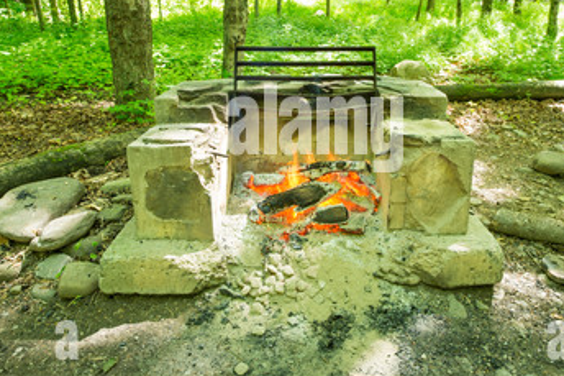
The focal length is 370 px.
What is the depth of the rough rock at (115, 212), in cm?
307.4
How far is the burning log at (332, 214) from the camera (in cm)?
277.0
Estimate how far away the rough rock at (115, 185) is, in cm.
339.8
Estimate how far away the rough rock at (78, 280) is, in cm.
244.3
